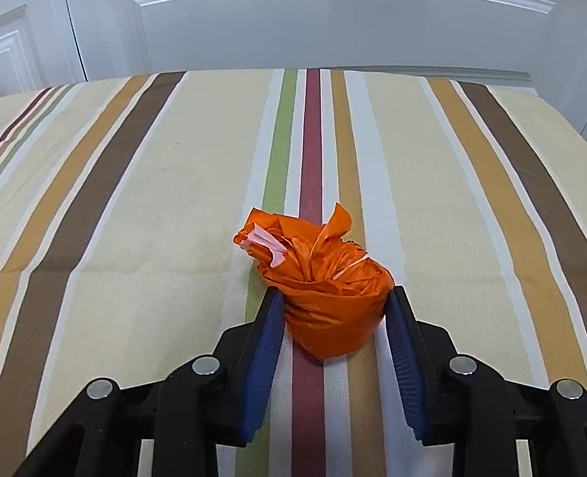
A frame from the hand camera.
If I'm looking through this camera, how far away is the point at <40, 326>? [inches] 5.7
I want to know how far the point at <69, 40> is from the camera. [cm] 33.9
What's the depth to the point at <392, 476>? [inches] 4.1
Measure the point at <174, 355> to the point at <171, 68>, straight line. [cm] 38.8
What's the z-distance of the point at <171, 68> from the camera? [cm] 40.6
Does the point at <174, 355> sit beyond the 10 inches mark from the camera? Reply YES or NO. NO
